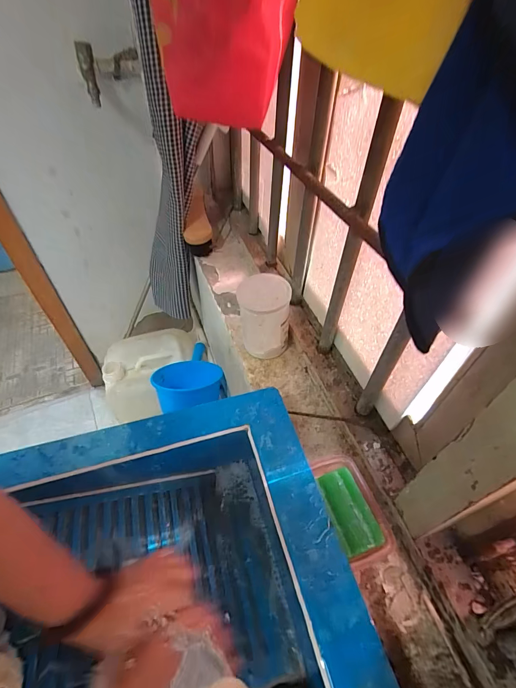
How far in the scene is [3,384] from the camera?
146.2 centimetres

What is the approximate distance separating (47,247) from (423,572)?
1221mm

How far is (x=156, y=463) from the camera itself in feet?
1.488

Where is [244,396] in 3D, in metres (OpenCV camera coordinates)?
(-0.020, 0.077, 0.486)

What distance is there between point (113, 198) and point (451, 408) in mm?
1013

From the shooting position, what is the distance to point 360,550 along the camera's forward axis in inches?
15.40

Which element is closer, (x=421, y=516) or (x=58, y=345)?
(x=421, y=516)

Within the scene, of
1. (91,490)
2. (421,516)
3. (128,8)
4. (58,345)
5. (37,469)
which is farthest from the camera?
(58,345)

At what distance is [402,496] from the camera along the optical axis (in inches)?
15.57

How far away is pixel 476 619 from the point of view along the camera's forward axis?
0.341 metres

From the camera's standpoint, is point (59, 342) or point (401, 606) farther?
point (59, 342)

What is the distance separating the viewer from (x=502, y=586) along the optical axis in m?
0.347

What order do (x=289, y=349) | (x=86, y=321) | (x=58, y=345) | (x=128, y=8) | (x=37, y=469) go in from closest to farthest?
(x=37, y=469) → (x=289, y=349) → (x=128, y=8) → (x=86, y=321) → (x=58, y=345)

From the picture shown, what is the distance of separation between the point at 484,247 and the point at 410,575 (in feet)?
1.258

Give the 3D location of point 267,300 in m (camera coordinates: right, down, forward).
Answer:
(0.014, -0.068, 0.523)

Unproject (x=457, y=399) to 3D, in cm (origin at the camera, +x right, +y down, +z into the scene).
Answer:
(20.9, 5.8, 34.8)

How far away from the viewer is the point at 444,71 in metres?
0.199

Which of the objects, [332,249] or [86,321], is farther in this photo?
[86,321]

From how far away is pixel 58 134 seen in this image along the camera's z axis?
35.61 inches

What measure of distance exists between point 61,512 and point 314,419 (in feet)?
1.225

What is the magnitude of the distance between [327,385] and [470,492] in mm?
266

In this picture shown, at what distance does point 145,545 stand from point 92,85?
0.858 meters

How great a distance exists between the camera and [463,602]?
0.352 meters
